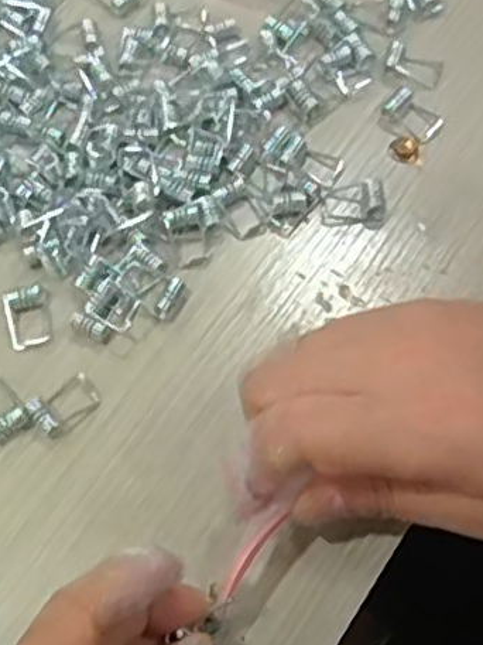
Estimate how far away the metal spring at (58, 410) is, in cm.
28.0
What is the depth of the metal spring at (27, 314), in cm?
29.4
